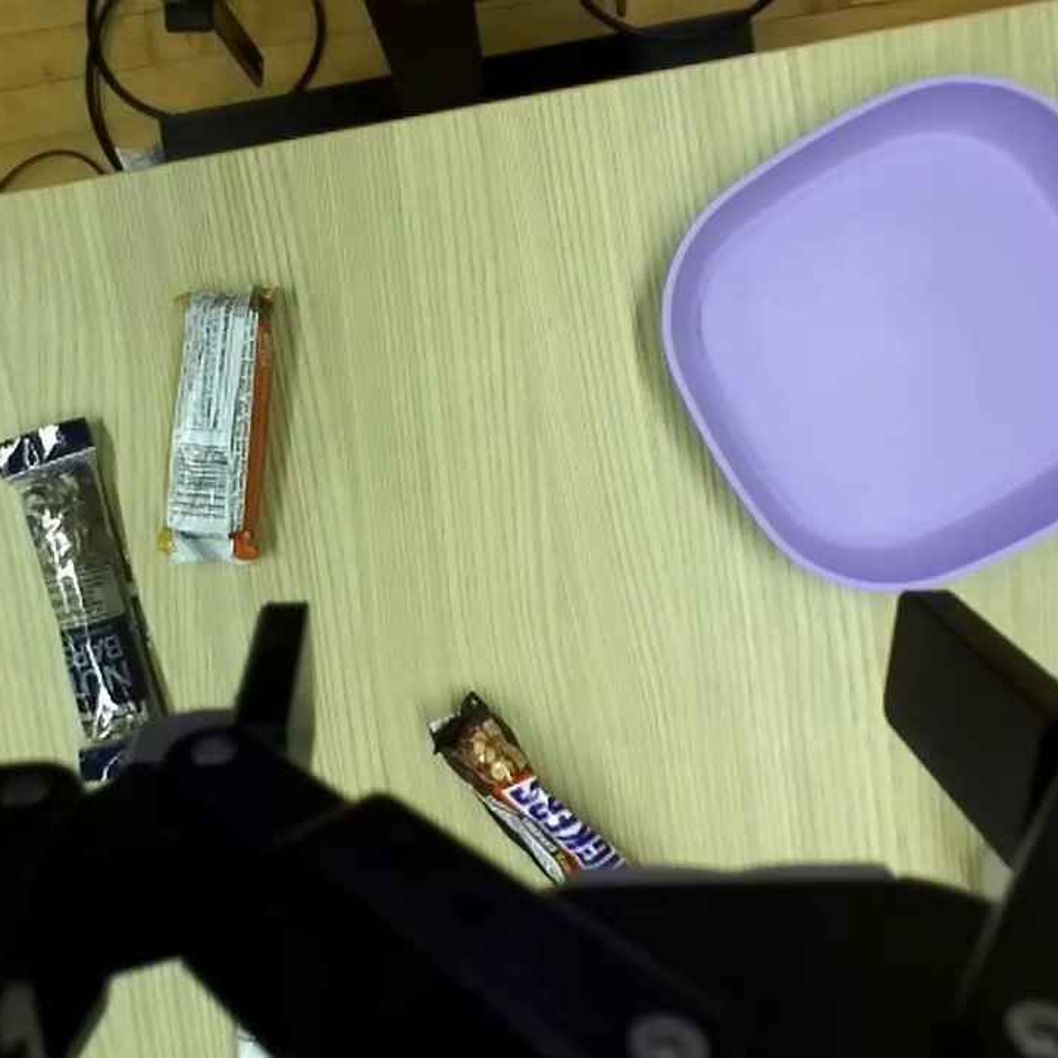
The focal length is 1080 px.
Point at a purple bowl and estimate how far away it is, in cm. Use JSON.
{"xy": [904, 337], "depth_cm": 45.6}
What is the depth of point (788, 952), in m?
0.09
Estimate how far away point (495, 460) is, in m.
0.48
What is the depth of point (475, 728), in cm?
47.6
